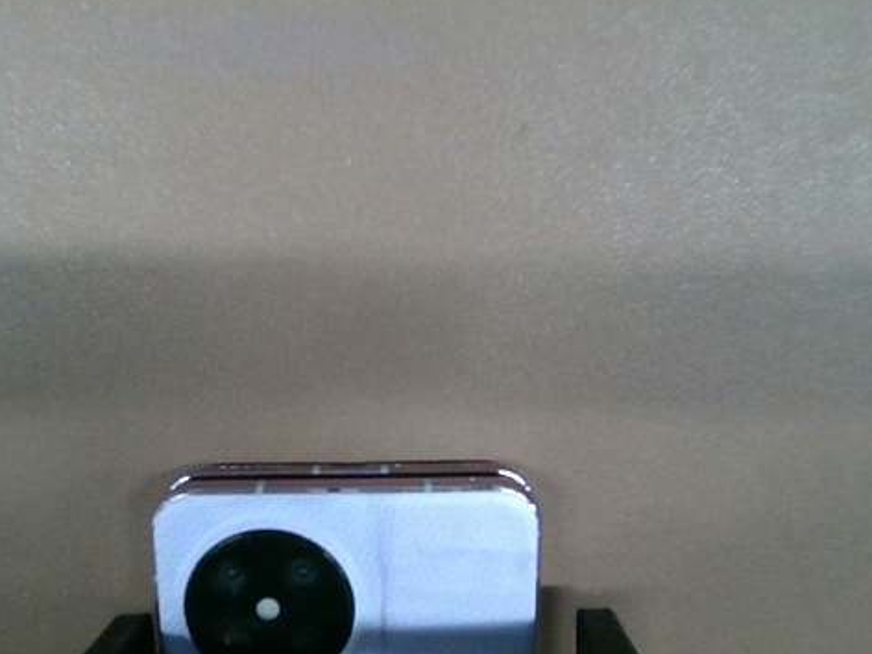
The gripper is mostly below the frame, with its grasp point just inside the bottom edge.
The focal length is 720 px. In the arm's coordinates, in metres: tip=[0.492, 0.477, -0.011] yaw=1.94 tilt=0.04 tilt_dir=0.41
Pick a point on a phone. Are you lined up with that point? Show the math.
Phone: at (344, 629)
Spot straight below the gripper: (367, 623)
Error right in the image ≈ -0.002 m
Error up in the image ≈ 0.016 m
Image right, in the arm's axes = (cos(yaw), sin(yaw)) = (cos(1.94), sin(1.94)) = (-0.361, 0.933)
Image up, in the arm's axes = (-sin(yaw), cos(yaw)) = (-0.933, -0.361)
Move = error right * image right + error up * image up = -0.002 * (-0.361, 0.933) + 0.016 * (-0.933, -0.361) = (-0.014, -0.008) m
Target = tip + move = (0.492, 0.477) + (-0.014, -0.008) = (0.478, 0.469) m
Distance to move = sqrt((-0.014)^2 + (-0.008)^2) = 0.016 m
Lined up (within 0.02 m)? 0.016 < 0.02, so yes
